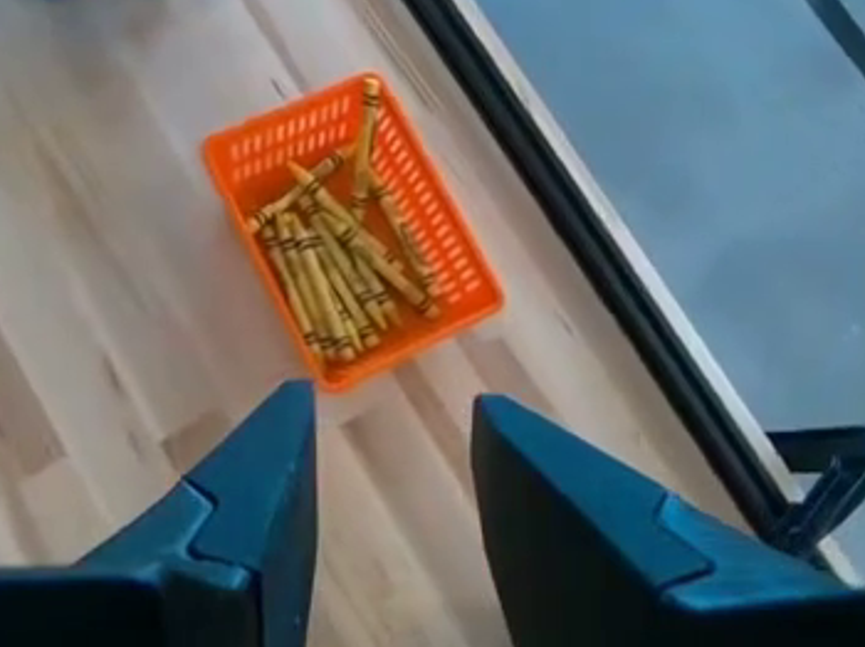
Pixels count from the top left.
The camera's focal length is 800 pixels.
1. What is the distance that the fingertips are from the orange basket seen at 460,245?
A. 61.1 cm
B. 108.3 cm
C. 19.4 cm
D. 34.4 cm
D
